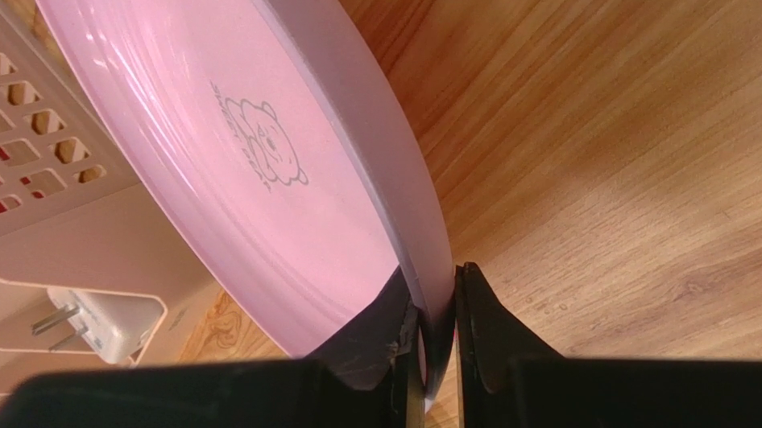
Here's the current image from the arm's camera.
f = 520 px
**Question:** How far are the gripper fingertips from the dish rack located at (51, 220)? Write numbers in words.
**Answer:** Twenty-one centimetres.

